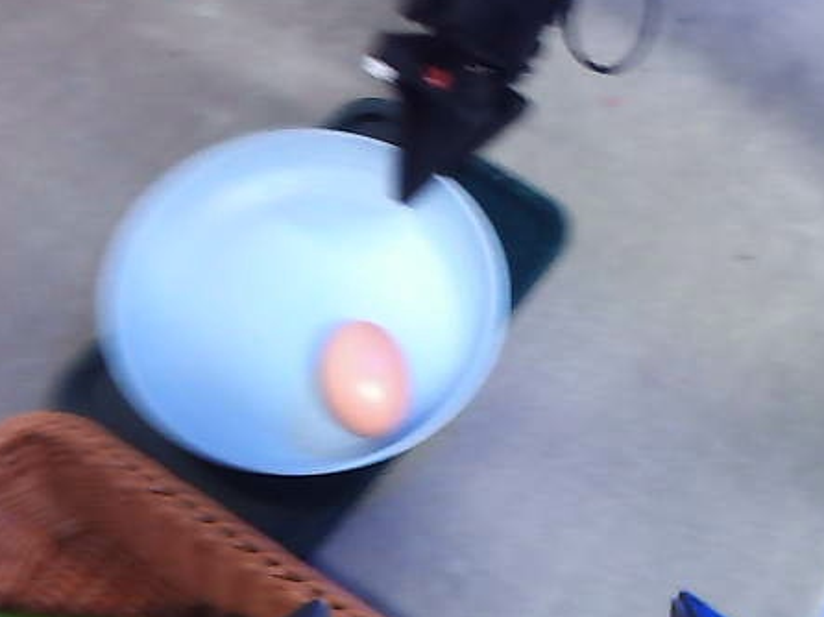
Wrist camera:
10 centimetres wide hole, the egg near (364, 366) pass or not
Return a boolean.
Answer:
True
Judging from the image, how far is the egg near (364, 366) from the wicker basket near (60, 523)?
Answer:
16.2 centimetres.
